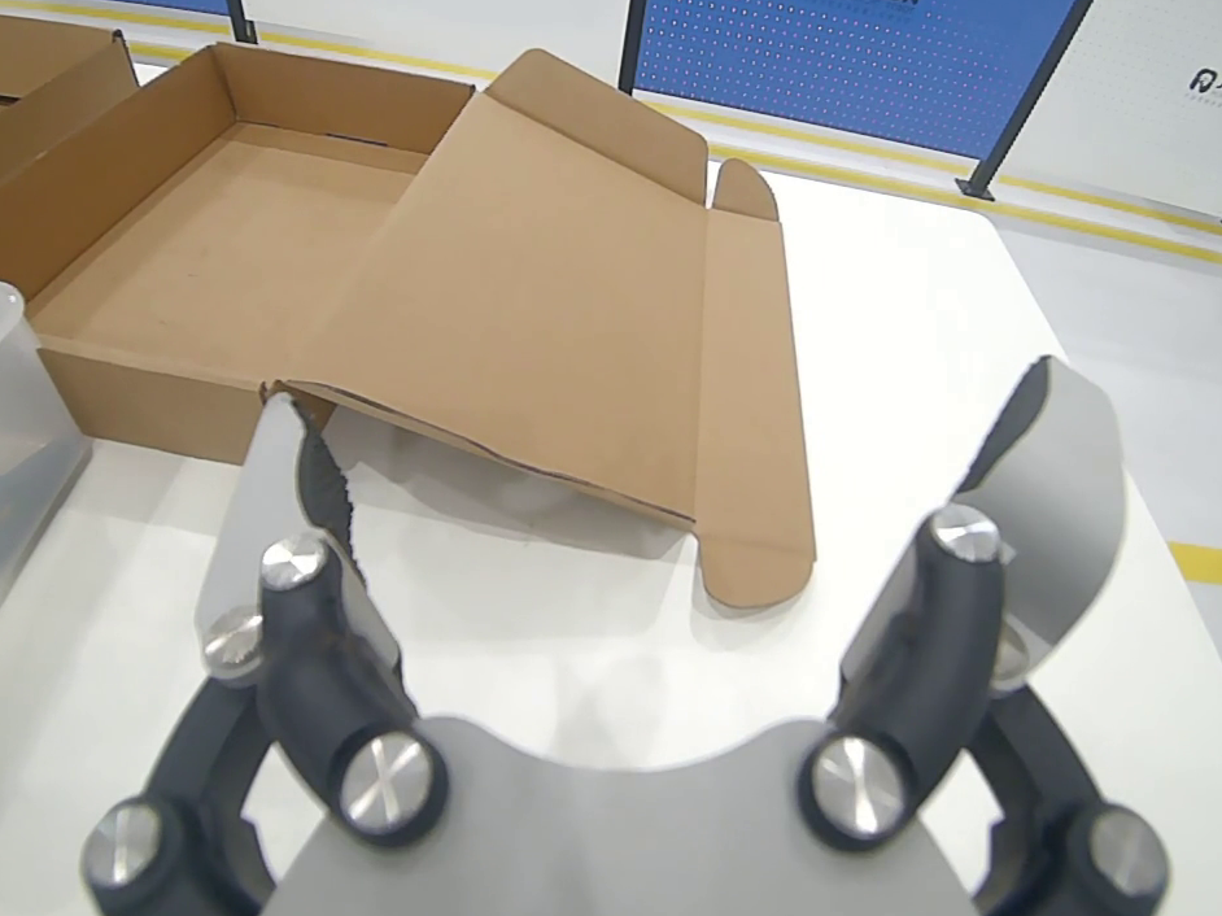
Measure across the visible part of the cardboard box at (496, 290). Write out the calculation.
Physical span: about 48.4 cm
Opposite edges: (26, 165), (794, 370)
Apparent span = sqrt((794 - 26)^2 + (370 - 165)^2) = 795 px
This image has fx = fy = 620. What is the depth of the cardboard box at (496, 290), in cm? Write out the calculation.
Depth = focal length * physical span / apparent span = 620 * 48.4 / 795 = 37.7 cm
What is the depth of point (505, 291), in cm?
34.9
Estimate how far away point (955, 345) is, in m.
0.458
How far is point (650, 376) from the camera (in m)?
0.360
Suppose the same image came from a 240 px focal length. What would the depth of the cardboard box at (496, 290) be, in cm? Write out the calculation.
Depth = focal length * physical span / apparent span = 240 * 48.4 / 795 = 14.6 cm
